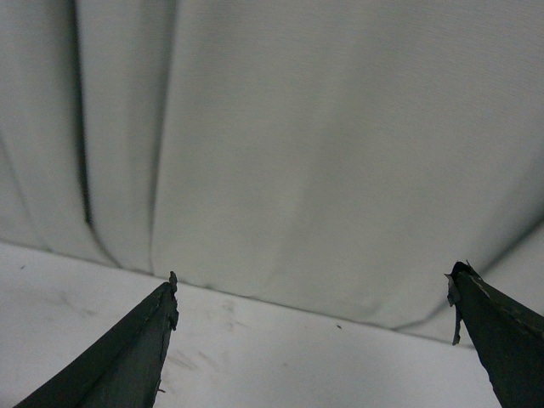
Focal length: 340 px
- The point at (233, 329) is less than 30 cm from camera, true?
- No
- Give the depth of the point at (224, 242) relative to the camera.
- Estimated at 37.0 cm.
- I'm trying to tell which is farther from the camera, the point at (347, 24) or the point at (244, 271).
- The point at (244, 271), I'd say.
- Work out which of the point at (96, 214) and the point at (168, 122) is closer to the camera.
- It looks like the point at (168, 122) is nearer.
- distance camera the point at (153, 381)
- Close to 8.6 cm.
